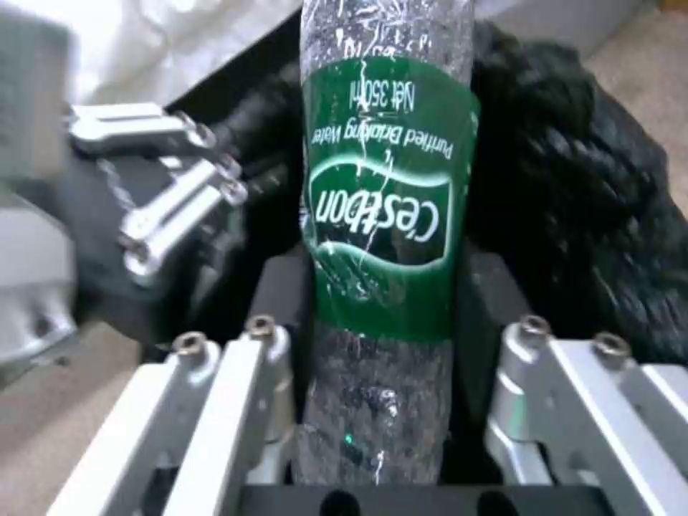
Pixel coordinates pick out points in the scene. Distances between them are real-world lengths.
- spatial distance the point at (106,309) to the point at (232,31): 38.2 centimetres.
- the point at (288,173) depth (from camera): 18.0 centimetres.
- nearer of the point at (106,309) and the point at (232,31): The point at (106,309).
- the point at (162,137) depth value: 16.3 centimetres.
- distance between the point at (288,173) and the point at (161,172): 5.8 centimetres.
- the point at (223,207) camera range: 15.0 centimetres.
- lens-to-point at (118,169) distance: 14.7 centimetres.
